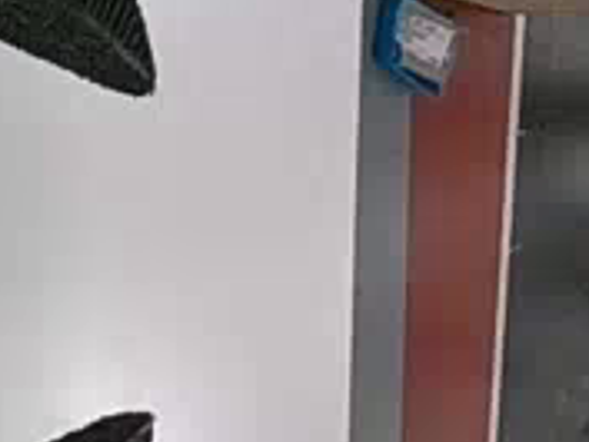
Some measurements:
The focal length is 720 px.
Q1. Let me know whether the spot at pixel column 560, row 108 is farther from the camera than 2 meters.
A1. Yes

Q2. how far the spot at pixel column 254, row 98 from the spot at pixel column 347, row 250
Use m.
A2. Around 0.148 meters

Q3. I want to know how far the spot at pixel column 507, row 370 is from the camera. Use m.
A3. Around 3.261 meters

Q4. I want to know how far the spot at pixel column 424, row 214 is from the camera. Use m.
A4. Around 2.395 meters

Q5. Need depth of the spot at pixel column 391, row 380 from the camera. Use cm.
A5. Around 234.7 centimeters

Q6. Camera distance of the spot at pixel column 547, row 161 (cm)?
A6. Around 339.0 centimeters

